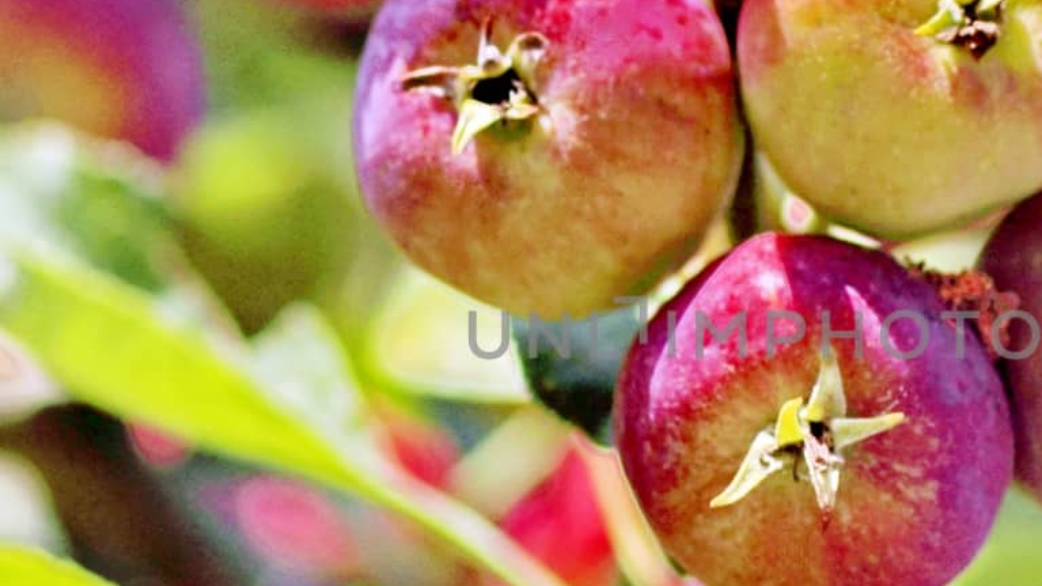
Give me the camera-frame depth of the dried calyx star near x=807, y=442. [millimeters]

236 millimeters.

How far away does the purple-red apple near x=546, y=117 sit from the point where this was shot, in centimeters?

24.9 centimeters.

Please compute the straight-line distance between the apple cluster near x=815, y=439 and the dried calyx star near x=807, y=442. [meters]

0.002 meters.

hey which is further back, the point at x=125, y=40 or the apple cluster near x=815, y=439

The point at x=125, y=40.

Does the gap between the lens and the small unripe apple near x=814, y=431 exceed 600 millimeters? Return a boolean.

False

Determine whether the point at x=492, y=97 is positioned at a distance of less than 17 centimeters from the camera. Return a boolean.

False

